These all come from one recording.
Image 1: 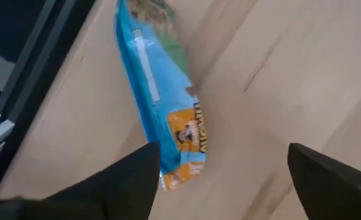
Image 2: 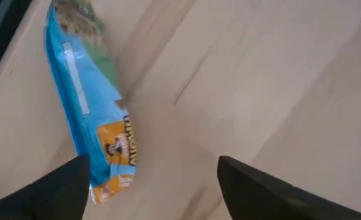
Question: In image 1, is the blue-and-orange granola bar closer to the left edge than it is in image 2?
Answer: no

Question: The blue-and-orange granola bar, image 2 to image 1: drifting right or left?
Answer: right

